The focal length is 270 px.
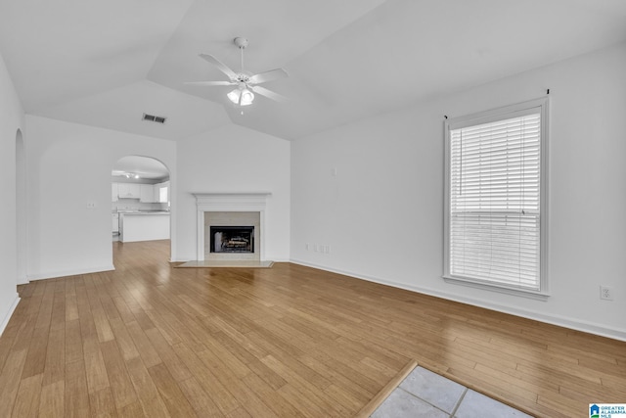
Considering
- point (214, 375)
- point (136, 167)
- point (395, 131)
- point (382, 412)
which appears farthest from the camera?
point (136, 167)

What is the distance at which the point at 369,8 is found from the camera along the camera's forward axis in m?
2.49

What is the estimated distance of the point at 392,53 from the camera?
291 centimetres

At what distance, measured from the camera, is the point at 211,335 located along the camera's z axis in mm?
2363

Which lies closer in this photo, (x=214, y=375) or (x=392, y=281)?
(x=214, y=375)

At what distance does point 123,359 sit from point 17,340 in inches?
44.1

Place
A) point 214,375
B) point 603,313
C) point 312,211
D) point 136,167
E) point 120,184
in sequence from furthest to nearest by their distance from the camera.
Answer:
point 120,184, point 136,167, point 312,211, point 603,313, point 214,375

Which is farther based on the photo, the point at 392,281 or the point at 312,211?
the point at 312,211

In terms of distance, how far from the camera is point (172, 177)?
543 centimetres

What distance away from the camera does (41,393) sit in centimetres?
162

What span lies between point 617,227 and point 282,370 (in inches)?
120

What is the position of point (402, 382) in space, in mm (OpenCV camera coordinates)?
(586, 1134, 1758)

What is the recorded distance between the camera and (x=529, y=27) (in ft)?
7.69

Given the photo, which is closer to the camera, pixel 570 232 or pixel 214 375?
pixel 214 375

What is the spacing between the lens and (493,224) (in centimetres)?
298

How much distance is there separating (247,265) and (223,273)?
0.60 meters

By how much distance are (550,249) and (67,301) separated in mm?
5333

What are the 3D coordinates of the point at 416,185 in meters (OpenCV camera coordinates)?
(1.39, -0.32, 3.60)

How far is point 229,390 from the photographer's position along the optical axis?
1.66 meters

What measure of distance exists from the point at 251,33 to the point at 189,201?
368cm

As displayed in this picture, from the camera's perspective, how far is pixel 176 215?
17.9 feet

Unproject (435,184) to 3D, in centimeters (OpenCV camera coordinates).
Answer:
(156, -31, 342)

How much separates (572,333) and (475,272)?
906 millimetres
